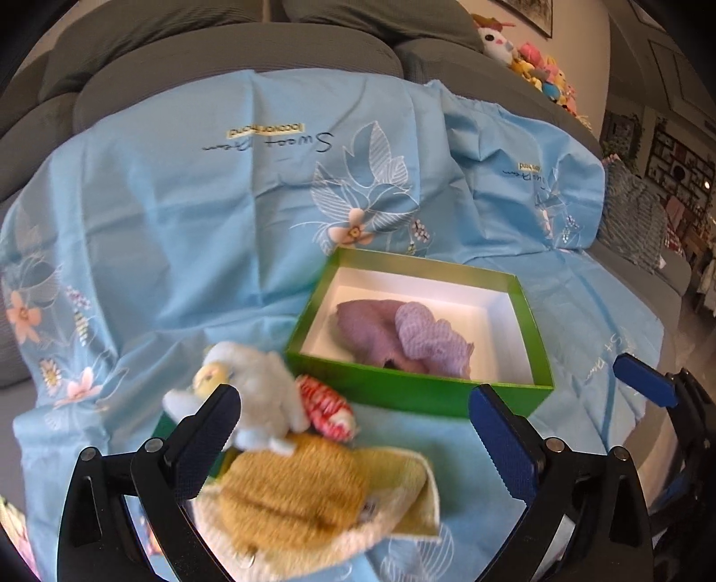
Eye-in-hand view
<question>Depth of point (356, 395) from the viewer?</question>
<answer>26.9 cm</answer>
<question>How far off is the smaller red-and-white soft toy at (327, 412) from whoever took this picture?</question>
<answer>22.8 cm</answer>
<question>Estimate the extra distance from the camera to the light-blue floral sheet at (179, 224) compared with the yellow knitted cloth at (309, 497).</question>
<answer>13.0 cm</answer>
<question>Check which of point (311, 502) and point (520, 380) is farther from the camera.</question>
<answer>point (520, 380)</answer>
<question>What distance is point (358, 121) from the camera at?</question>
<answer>32.4 cm</answer>
